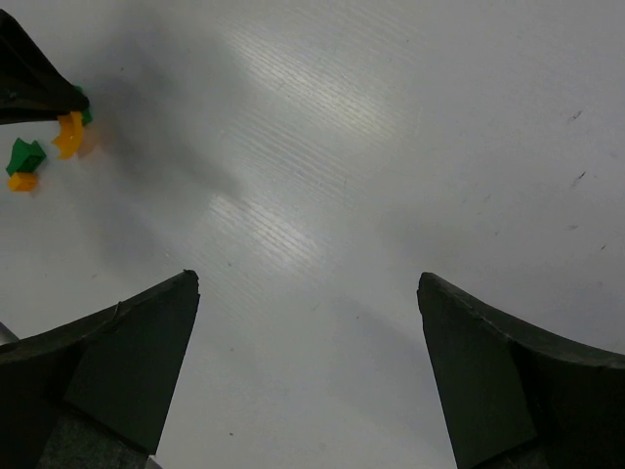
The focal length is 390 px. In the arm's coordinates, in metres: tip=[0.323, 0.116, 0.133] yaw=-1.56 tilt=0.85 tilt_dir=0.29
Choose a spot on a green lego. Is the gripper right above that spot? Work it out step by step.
Green lego: pixel (26, 156)
Spot straight below the gripper: (367, 248)
Offset right in the picture ≈ -0.297 m
Offset up in the picture ≈ 0.071 m
Picture right, in the arm's axes = (cos(yaw), sin(yaw)) = (cos(-1.56), sin(-1.56)) = (0.011, -1.000)
Picture up, in the arm's axes = (-sin(yaw), cos(yaw)) = (1.000, 0.011)
Move = offset right × picture right + offset up × picture up = -0.297 × (0.011, -1.000) + 0.071 × (1.000, 0.011) = (0.068, 0.298) m
Goal = tip + move = (0.323, 0.116) + (0.068, 0.298) = (0.391, 0.414) m
Distance to move = √(0.068² + 0.298²) = 0.306 m
Lined up (within 0.02 m)? 0.306 ≥ 0.02, so no
